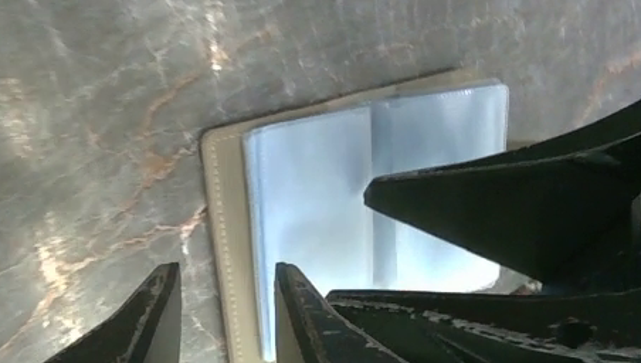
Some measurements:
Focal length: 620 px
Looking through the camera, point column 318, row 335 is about 0.098 m away.
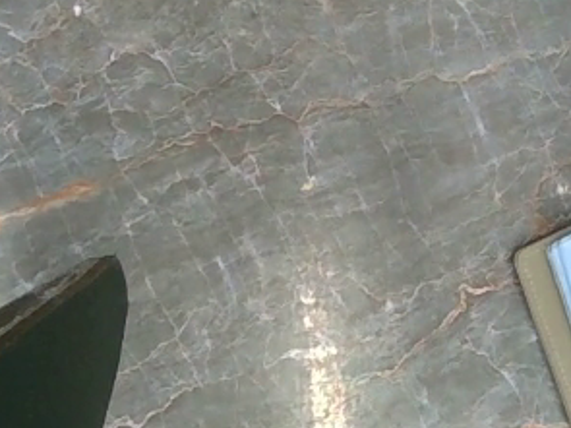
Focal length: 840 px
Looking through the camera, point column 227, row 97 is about 0.322 m away.
